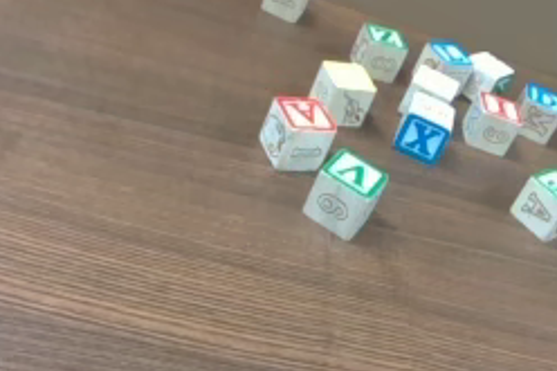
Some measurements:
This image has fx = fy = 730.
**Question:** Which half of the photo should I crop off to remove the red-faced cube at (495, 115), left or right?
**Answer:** right

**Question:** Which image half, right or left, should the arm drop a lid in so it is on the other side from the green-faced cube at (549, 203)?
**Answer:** left

